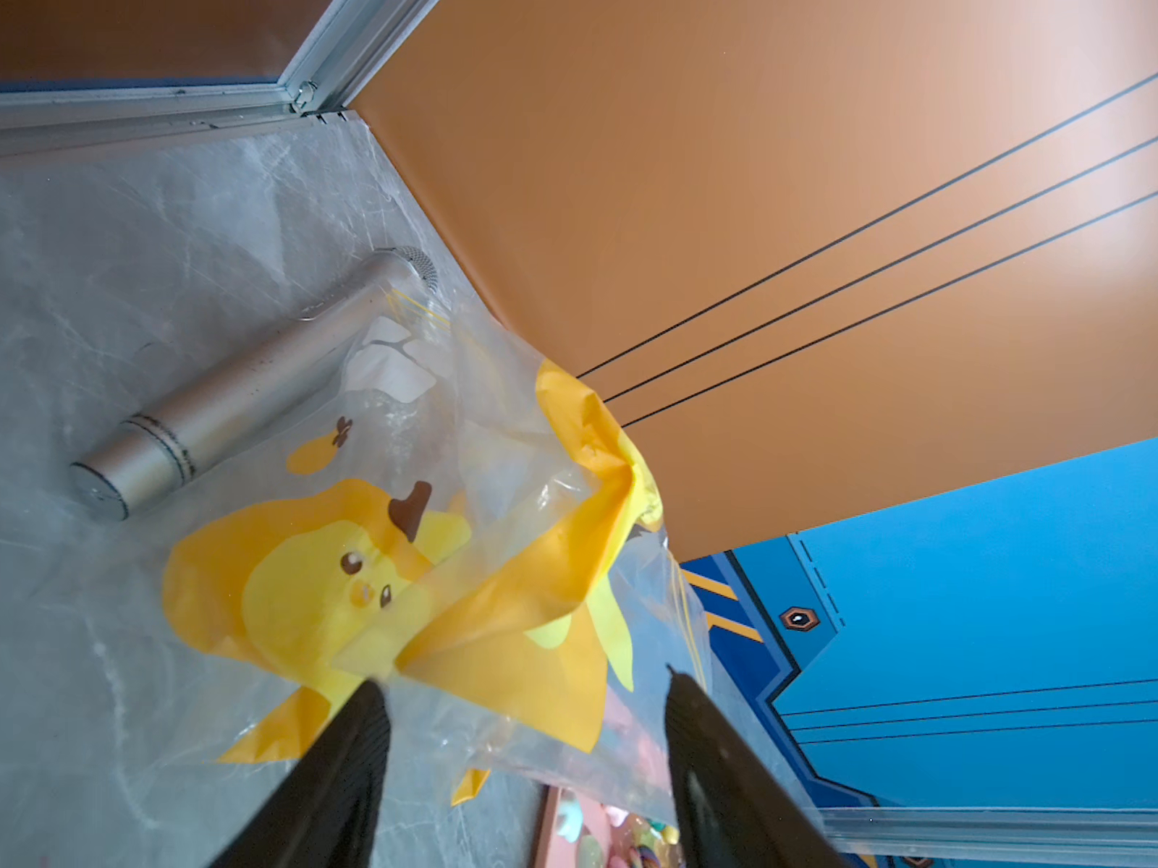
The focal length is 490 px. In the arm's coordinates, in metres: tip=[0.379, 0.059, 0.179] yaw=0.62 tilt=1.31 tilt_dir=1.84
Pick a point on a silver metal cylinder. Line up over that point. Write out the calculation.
Silver metal cylinder: pixel (181, 435)
Going straight down, the gripper lands at: (420, 720)
Gap right in the image ≈ -0.048 m
Gap up in the image ≈ 0.093 m
Image right, in the arm's axes = (cos(yaw), sin(yaw)) = (cos(0.62), sin(0.62)) = (0.814, 0.581)
Image up, in the arm's axes = (-sin(yaw), cos(yaw)) = (-0.581, 0.814)
Move = gap right · image right + gap up · image up = -0.048 · (0.814, 0.581) + 0.093 · (-0.581, 0.814) = (-0.093, 0.048) m
Goal = tip + move = (0.379, 0.059) + (-0.093, 0.048) = (0.286, 0.107) m
Length of the move = √((-0.093)² + 0.048²) = 0.105 m
Lined up before the move (within 0.02 m)? 0.105 ≥ 0.02, so no
